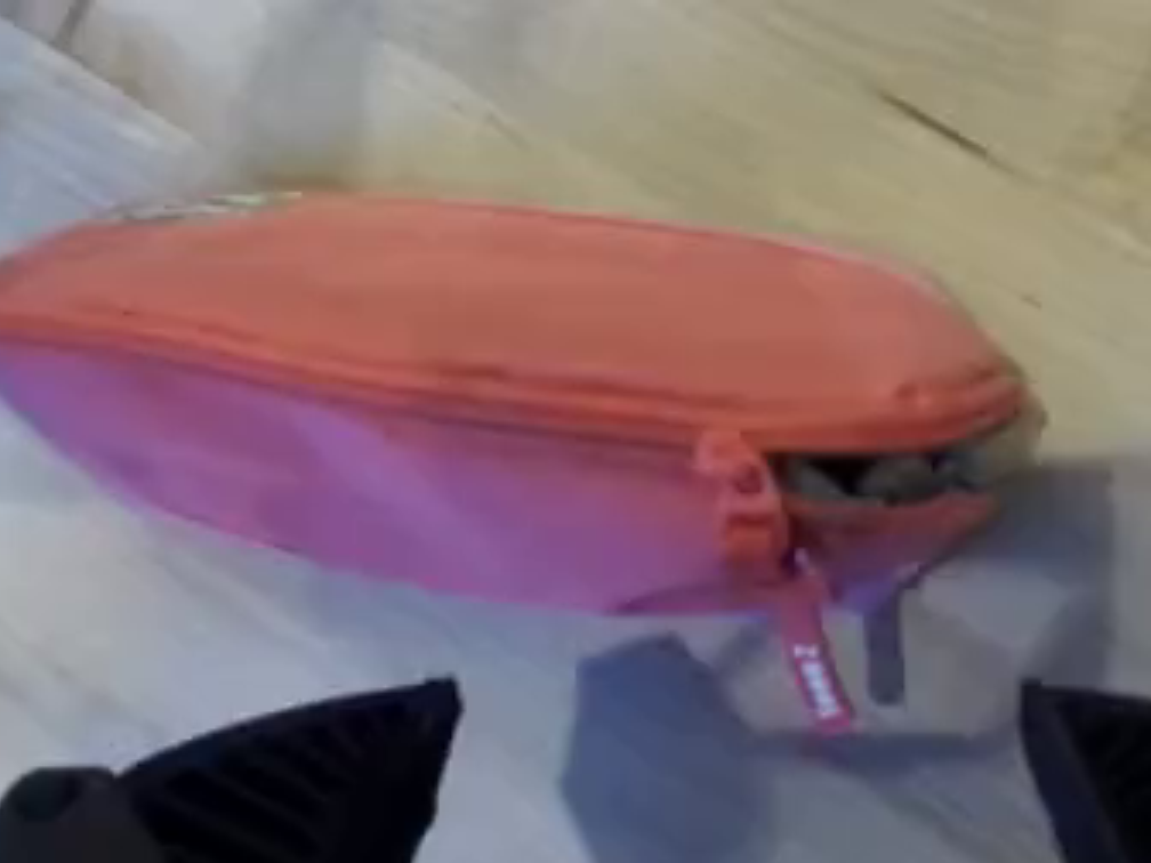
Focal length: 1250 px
Depth reading at the bag in centimeters? Roughly 20.8 centimetres
Would a ruler show the bag as wider than 17 centimetres? No
I need the length of the bag. (Unit: centimeters) Roughly 18.6 centimetres
